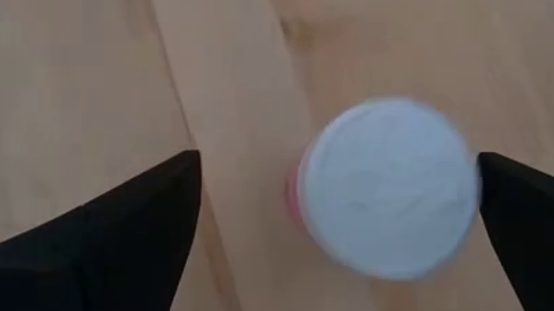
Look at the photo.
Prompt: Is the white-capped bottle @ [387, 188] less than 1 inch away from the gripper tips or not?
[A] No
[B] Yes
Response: B

